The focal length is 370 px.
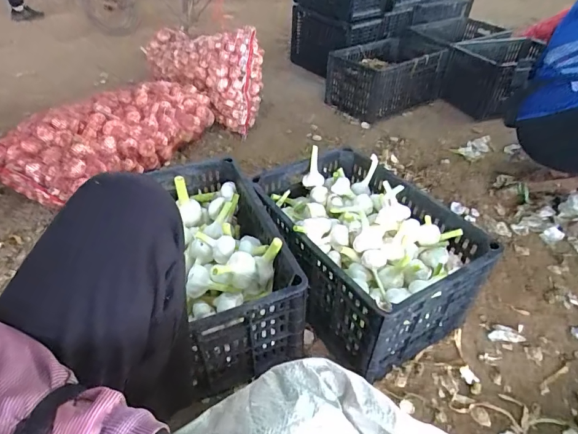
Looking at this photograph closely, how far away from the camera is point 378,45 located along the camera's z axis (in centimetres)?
235.3

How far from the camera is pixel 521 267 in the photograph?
1023 millimetres

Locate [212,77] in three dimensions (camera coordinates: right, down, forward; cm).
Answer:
(-27.0, -48.5, 128.6)

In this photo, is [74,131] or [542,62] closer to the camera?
[74,131]

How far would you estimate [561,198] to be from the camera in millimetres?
1181

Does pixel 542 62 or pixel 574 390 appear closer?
pixel 574 390

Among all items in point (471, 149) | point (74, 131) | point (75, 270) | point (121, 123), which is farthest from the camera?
point (471, 149)

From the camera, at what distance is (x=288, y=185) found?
903 mm

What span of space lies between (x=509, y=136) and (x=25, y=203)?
5.911 feet

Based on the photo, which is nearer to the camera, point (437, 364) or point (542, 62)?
point (437, 364)

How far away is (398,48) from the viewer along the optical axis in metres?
2.37

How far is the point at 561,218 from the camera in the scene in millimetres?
1144

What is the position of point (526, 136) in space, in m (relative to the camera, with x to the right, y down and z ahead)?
(0.755, -0.257, 1.240)

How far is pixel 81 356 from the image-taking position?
31.4 cm

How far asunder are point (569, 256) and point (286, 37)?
198.8cm

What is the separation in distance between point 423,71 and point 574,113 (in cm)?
87.0

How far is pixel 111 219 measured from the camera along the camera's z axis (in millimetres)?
317

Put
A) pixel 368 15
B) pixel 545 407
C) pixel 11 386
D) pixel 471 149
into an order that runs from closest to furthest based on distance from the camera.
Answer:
pixel 11 386, pixel 545 407, pixel 471 149, pixel 368 15

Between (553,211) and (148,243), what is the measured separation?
4.141 ft

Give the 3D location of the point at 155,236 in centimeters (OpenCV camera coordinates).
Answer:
(-11.9, 1.7, 32.5)

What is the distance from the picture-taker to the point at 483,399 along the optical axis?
714 millimetres

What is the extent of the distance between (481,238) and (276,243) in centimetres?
40.7

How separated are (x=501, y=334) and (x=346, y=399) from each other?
61.9 centimetres
